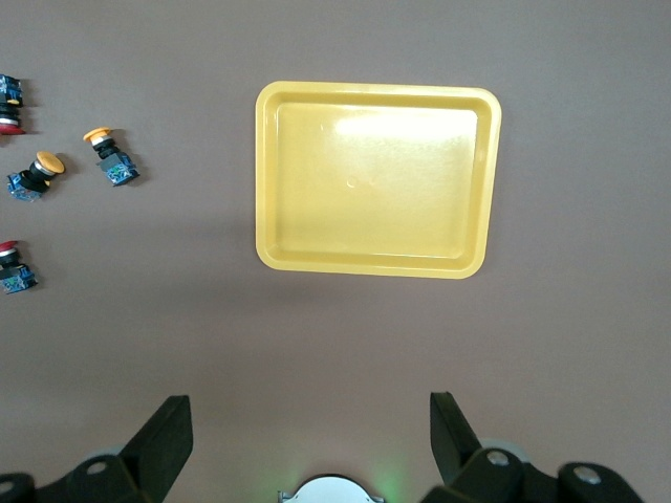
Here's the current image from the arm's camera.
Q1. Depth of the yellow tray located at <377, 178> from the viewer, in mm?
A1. 589 millimetres

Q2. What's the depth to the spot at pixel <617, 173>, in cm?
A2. 56.6 centimetres

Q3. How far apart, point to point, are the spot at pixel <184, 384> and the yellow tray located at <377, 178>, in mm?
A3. 465 millimetres

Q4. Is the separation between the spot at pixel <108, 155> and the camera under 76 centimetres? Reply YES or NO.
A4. YES

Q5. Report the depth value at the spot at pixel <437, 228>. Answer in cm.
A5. 60.1 centimetres

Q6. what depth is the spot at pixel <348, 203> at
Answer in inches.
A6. 23.6 inches

